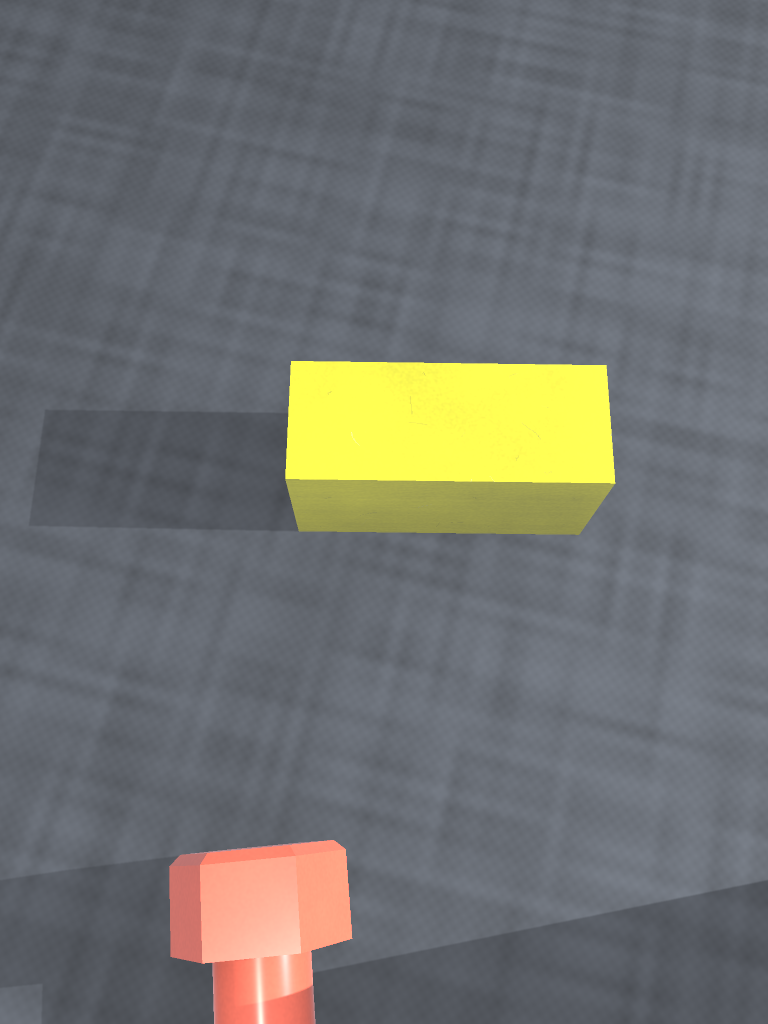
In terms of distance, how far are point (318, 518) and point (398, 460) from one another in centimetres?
3.2

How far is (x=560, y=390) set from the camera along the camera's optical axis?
20.0 centimetres

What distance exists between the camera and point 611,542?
0.23 m

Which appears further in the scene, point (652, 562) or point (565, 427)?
point (652, 562)

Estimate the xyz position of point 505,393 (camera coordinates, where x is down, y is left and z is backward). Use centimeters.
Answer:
(-2.6, -2.6, -20.0)

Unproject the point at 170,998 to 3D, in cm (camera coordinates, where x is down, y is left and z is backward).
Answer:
(10.2, 4.5, -19.4)

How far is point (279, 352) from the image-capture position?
24.3 centimetres

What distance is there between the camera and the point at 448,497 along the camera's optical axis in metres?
0.20

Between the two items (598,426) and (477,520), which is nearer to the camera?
(598,426)

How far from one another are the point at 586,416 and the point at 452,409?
29 millimetres

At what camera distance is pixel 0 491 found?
230 mm

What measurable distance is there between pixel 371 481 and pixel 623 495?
73mm

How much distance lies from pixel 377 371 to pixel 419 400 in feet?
0.04

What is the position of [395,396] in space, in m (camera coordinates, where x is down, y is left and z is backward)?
(-0.025, -0.002, -0.199)

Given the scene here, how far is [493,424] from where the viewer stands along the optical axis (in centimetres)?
19.7

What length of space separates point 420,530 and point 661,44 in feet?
0.56

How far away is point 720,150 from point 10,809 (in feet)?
0.84

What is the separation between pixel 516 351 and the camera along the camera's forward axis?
244mm

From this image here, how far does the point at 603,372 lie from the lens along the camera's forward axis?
20.2 centimetres

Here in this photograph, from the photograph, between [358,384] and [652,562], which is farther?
[652,562]

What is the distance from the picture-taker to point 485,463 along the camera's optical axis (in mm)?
194
